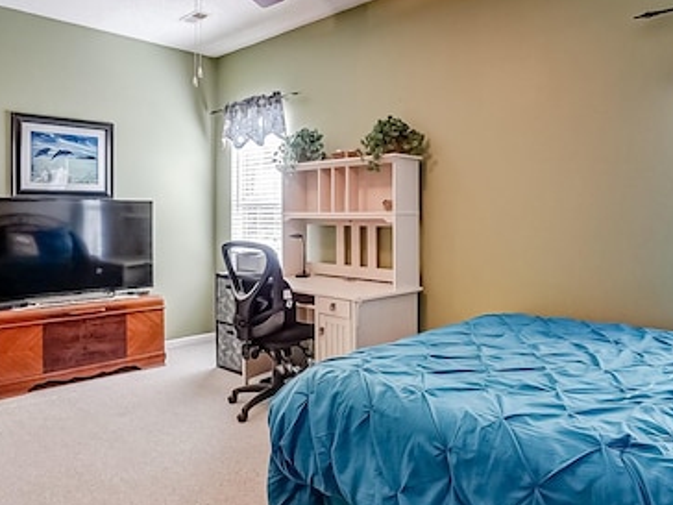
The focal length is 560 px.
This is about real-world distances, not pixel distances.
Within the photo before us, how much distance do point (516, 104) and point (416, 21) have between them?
102 cm

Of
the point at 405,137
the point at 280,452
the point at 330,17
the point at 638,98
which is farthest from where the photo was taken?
the point at 330,17

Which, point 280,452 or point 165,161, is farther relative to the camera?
point 165,161

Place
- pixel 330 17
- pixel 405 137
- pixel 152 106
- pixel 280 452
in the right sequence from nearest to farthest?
pixel 280 452, pixel 405 137, pixel 330 17, pixel 152 106

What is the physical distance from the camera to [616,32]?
8.81 ft

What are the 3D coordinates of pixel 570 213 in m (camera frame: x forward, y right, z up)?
(2.94, 1.28, 0.21)

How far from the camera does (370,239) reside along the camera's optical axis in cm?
400

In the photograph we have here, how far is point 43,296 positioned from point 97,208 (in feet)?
2.41

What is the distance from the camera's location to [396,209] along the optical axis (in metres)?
3.61

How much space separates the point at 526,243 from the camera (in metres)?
3.17

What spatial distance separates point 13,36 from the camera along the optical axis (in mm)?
4452

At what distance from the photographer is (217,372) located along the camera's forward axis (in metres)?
4.54

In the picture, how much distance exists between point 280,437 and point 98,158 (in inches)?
144

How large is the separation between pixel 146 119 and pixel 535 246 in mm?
3648

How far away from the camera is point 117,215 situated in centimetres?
461

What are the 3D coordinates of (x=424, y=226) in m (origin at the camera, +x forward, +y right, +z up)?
(3.75, 0.60, 0.18)

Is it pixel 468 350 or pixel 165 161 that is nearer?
pixel 468 350

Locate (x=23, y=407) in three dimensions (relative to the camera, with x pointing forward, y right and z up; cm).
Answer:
(387, -195, -97)

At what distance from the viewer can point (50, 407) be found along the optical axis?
385 cm

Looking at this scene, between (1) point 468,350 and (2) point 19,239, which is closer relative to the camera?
(1) point 468,350

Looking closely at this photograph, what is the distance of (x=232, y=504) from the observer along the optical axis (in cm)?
252

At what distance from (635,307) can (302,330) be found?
6.58ft

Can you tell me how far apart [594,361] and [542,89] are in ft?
5.48
